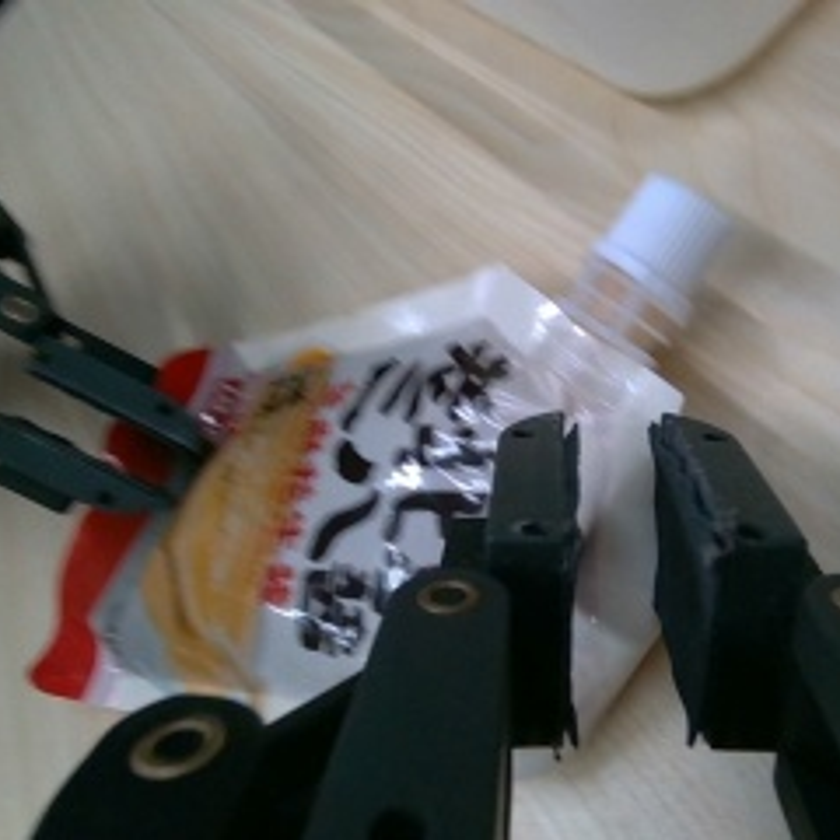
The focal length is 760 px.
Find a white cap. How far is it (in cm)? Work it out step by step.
Position in the image: (673, 229)
Opposite edges: (626, 210), (706, 272)
Size in the image = sqrt((706 - 626)^2 + (272 - 210)^2) = 101 px
True size: about 1.8 cm
Distance from the camera = focal length * true size / size in the image = 760 * 1.8 / 101 = 13.5 cm
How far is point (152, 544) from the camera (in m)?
0.17
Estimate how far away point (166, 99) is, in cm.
29.8
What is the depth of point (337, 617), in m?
0.13
